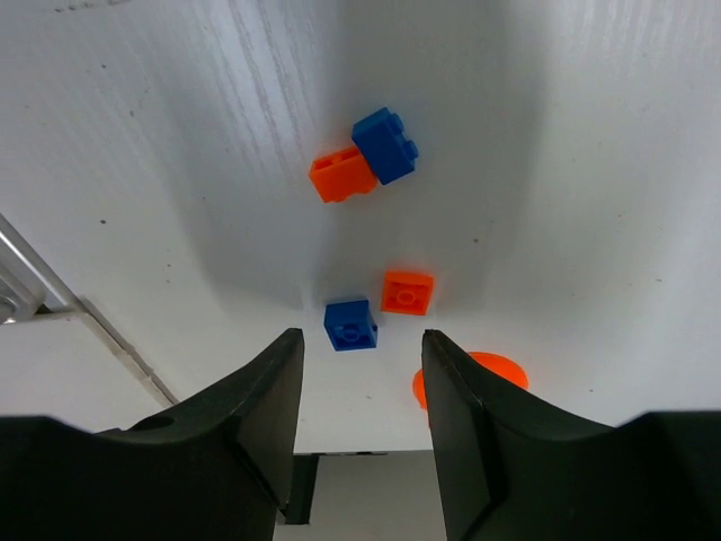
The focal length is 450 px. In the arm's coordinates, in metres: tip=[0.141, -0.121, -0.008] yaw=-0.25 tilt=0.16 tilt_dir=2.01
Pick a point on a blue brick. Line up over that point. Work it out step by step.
Blue brick: pixel (352, 325)
Where the gripper would land: (362, 324)
Error right in the picture ≈ -0.004 m
Error up in the picture ≈ -0.001 m
Picture right, in the arm's axes = (cos(yaw), sin(yaw)) = (cos(-0.25), sin(-0.25)) = (0.969, -0.247)
Picture up, in the arm's axes = (-sin(yaw), cos(yaw)) = (0.247, 0.969)
Move = error right · picture right + error up · picture up = -0.004 · (0.969, -0.247) + (-0.001) · (0.247, 0.969) = (-0.004, 0.000) m
New position = tip + move = (0.141, -0.121) + (-0.004, 0.000) = (0.137, -0.121) m
Length of the move = √((-0.004)² + 0.000²) = 0.004 m
Lined up already (within 0.02 m)? 0.004 < 0.02, so yes
